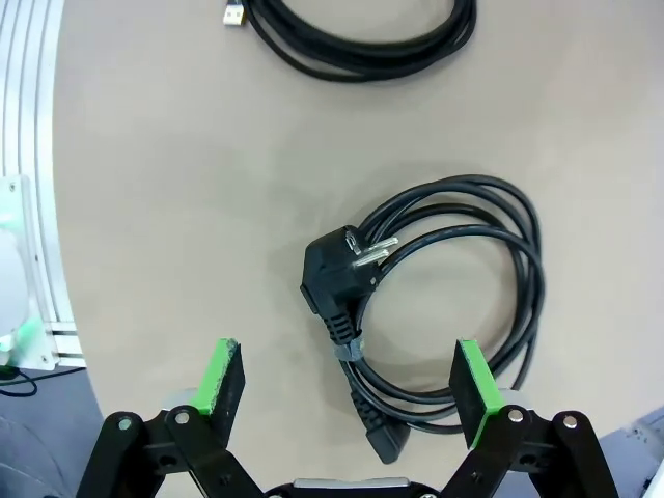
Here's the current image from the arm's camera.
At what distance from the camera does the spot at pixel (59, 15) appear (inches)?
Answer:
I'd say 11.4 inches.
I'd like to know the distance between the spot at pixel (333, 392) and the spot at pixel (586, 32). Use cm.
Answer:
approx 33.6 centimeters
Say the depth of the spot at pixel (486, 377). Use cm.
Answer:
Its depth is about 11.5 centimeters.
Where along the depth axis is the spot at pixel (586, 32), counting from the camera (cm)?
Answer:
Looks like 20.9 centimeters.
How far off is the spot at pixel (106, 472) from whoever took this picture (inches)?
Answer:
The depth is 2.8 inches.
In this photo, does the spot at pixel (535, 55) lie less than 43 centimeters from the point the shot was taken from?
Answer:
yes
